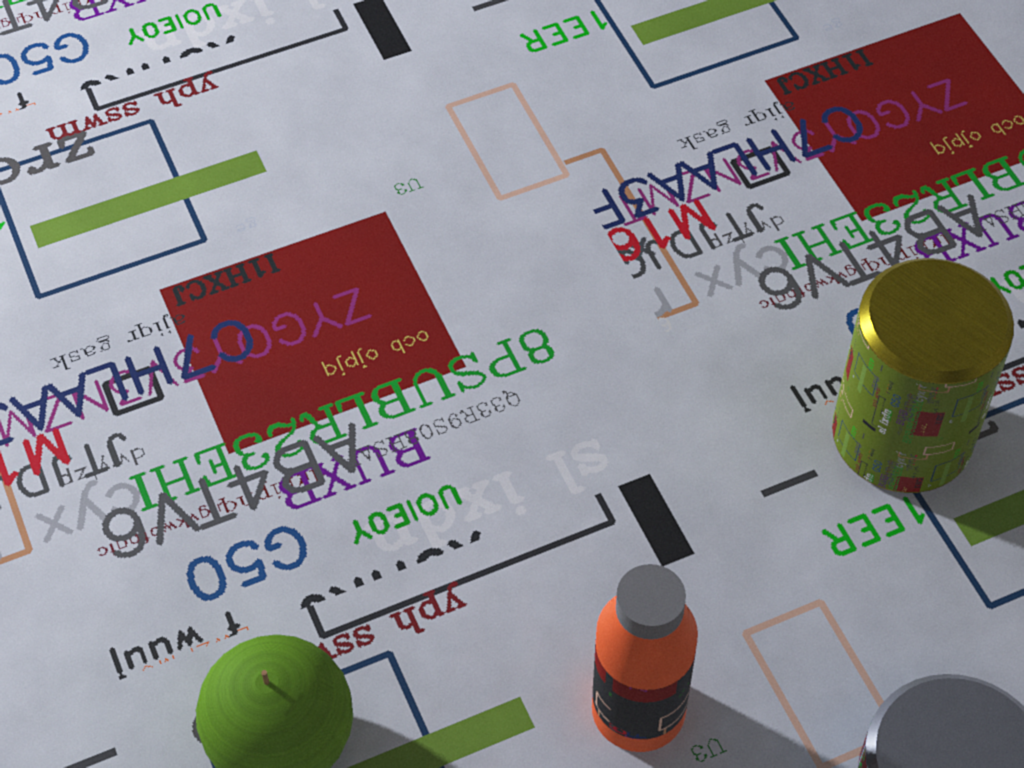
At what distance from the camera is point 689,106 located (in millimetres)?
1148

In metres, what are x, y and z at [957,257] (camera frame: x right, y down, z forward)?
(0.250, -0.071, 1.084)

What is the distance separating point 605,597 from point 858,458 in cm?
14.9

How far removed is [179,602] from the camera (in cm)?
96.8

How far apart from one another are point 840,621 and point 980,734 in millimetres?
98

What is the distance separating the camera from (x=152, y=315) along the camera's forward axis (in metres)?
1.067

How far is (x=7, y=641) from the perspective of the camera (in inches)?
37.68

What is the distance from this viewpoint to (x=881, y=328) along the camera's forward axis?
923 millimetres

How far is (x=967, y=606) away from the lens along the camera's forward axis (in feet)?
3.160

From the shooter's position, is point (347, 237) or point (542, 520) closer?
point (542, 520)

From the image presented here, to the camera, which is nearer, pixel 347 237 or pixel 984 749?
pixel 984 749

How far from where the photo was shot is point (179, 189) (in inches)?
43.96

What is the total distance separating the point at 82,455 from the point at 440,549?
0.198 metres

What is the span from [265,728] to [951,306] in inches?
14.96

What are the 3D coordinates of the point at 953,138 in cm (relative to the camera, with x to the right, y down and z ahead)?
(25.9, -14.4, 113.3)

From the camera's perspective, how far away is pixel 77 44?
3.874 feet

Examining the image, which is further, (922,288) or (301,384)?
(301,384)
